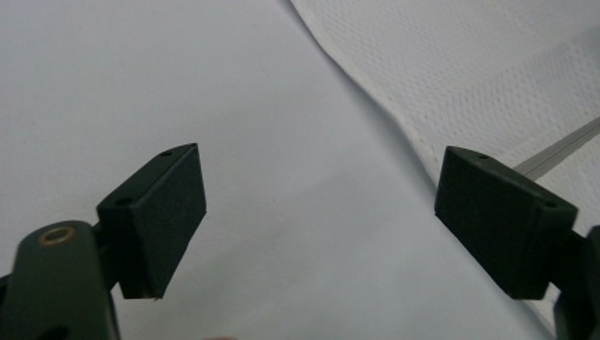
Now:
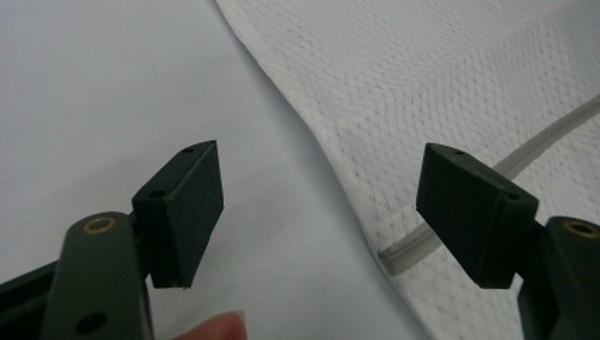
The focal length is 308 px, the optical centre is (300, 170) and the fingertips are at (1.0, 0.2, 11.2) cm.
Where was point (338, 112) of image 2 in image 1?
[409, 106]
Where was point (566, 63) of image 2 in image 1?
[596, 74]
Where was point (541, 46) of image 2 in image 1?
[571, 60]
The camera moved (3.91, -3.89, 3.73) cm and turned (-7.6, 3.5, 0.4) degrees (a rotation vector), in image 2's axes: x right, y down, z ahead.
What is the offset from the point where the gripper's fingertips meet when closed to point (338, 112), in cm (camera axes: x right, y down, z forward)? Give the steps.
In image 1: (409, 106)
Lens distortion: small
Corrected for the turn = (409, 106) rotated by (7.6, -3.5, -0.4) degrees = (391, 63)
Parallax in x = 391 − 338 = 53 px
Pixels from centre = 391 − 300 = 91 px
Depth = (focal length × move right − pixels from centre × move ahead) ÷ parallax = (308 × 3.91 − 91 × 3.73) ÷ 53 = (1204.28 − 339.43) ÷ 53 = 864.85 ÷ 53 = 16.3 cm
Right of the camera = (x − centre x) × depth ÷ focal length = (338 − 300) × 16.3 ÷ 308 = 2.0 cm
Down from the camera = (y − centre y) × depth ÷ focal length = (112 − 170) × 16.3 ÷ 308 = -3.1 cm
Offset = (right, down, depth) − fingertips = (2.0, -3.1, 16.3) − (1.0, 0.2, 11.2) = (1.0, -3.3, 5.1) cm
Is that point where the fingertips would close? no
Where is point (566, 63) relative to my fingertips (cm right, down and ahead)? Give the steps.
In image 1: (596, 74)
Lens distortion: small
Corrected for the turn = (596, 74) rotated by (7.6, -3.5, -0.4) degrees = (575, 32)
Parallax in y = 32 − 63 = -31 px
Pixels from centre = 32 − 170 = -138 px
Depth = (focal length × move down − pixels from centre × move ahead) ÷ parallax = (308 × (-3.89) − (-138) × 3.73) ÷ (-31) = (-1198.12 − (-514.74)) ÷ (-31) = -683.38 ÷ (-31) = 22.0 cm
Right of the camera ≈ 19.2 cm
Down from the camera ≈ -7.8 cm
Offset = (right, down, depth) − fingertips = (19.2, -7.8, 22.0) − (1.0, 0.2, 11.2) = (18.2, -8.0, 10.8) cm
Is that point where the fingertips would close? no
